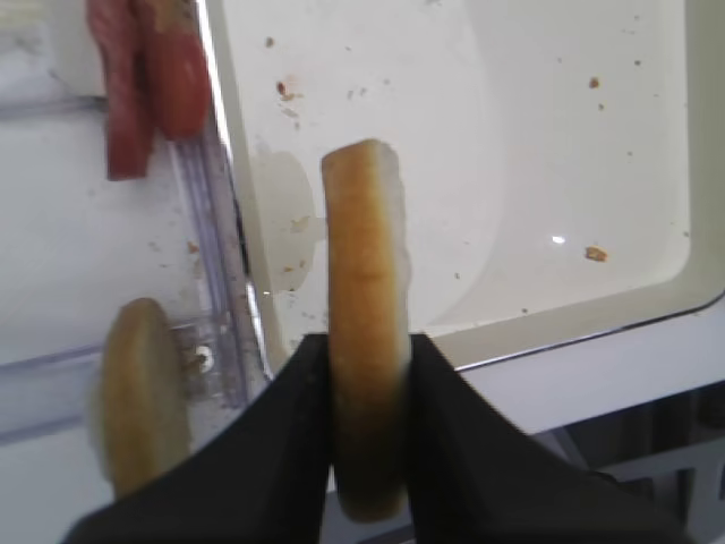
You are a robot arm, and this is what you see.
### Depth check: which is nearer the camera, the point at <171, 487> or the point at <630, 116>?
The point at <171, 487>

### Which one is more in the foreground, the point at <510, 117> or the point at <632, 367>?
The point at <510, 117>

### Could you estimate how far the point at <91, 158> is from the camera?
Around 23.5 centimetres

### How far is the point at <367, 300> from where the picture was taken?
Around 10.0 centimetres

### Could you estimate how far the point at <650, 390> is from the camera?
Around 32.8 centimetres

